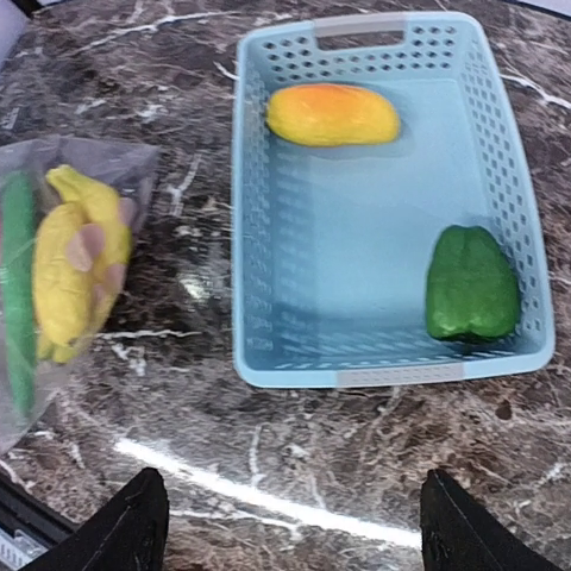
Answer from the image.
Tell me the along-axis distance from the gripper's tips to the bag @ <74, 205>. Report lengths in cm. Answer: 23.4 centimeters.
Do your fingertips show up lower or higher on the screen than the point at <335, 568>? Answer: The fingertips are higher in the picture.
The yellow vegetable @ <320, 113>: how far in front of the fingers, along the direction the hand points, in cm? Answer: About 28.8 centimeters.
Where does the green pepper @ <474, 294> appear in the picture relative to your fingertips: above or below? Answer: In the picture, the green pepper @ <474, 294> is above the fingertips.
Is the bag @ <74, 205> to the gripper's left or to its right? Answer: Left, judging by the image.
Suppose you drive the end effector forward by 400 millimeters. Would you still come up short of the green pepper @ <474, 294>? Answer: No
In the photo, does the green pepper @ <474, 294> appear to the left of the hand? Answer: No
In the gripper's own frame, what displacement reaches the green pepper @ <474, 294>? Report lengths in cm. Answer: In the tool frame, the offset from the fingertips to the green pepper @ <474, 294> is 12.0 centimeters to the right, 2.7 centimeters down and 16.6 centimeters forward.
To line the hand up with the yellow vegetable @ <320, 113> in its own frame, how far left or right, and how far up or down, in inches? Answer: Move 0.9 inches to the right and 3.1 inches up.
